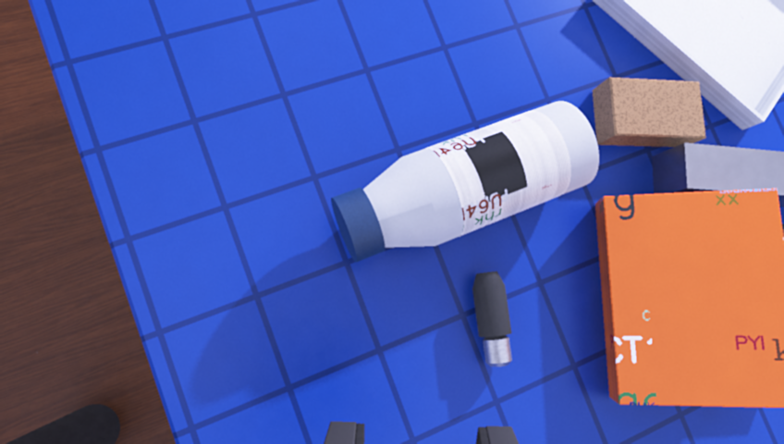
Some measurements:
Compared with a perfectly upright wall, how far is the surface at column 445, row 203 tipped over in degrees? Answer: approx. 71 deg
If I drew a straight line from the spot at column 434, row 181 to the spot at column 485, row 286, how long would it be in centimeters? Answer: approx. 6 cm
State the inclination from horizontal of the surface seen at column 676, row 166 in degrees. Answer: approx. 90 deg
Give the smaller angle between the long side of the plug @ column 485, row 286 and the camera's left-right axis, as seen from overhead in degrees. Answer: approx. 83 deg
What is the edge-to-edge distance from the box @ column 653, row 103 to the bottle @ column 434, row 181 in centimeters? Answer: approx. 3 cm
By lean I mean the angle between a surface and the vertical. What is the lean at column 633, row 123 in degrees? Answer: approx. 90 deg
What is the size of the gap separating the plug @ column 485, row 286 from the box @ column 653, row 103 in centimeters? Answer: approx. 9 cm
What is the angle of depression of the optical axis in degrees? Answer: approx. 77 deg
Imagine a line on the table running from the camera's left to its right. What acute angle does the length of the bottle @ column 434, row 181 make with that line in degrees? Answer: approx. 22 deg
